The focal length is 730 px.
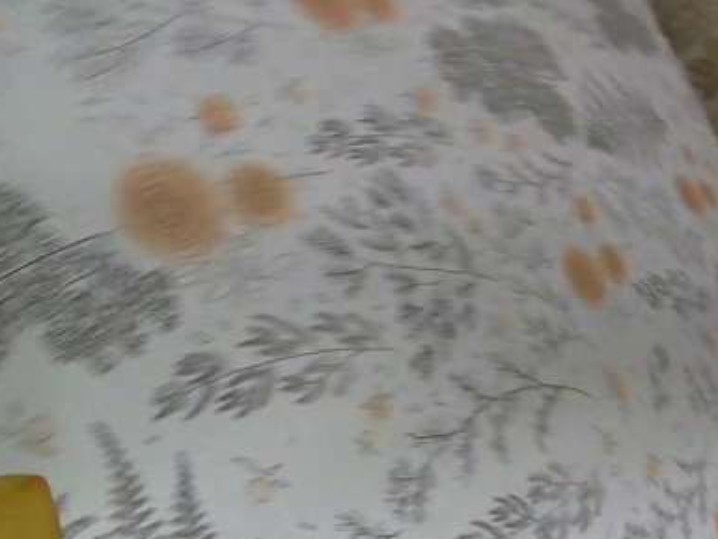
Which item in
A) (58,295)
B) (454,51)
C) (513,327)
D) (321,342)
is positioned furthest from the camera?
(454,51)

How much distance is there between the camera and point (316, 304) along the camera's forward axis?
0.964ft

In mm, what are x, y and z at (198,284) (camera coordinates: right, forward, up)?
(-57, 264, -5)

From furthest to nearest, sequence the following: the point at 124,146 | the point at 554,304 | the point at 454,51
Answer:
the point at 454,51
the point at 554,304
the point at 124,146

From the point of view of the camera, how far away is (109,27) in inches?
11.20

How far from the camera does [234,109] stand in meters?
0.309

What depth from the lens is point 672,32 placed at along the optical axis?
76.4 centimetres

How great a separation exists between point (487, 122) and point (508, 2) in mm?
140

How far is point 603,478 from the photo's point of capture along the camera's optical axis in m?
0.363

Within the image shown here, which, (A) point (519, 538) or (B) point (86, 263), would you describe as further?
(A) point (519, 538)

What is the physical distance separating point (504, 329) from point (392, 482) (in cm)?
11.3

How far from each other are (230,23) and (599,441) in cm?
27.5

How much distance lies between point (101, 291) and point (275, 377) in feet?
0.224

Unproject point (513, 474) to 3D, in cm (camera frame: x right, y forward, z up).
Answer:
(6.9, 32.5, -9.1)

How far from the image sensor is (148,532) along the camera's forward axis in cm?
21.9

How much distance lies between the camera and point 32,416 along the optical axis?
0.695 ft

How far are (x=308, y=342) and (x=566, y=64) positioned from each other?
36.0 cm

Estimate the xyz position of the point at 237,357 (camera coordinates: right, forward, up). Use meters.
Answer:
(-0.043, 0.262, -0.031)

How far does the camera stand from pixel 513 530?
0.311 metres

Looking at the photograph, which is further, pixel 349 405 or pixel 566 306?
pixel 566 306

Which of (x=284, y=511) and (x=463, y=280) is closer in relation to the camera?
(x=284, y=511)

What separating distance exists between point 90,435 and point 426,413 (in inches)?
5.48

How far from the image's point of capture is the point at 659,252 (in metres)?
0.507
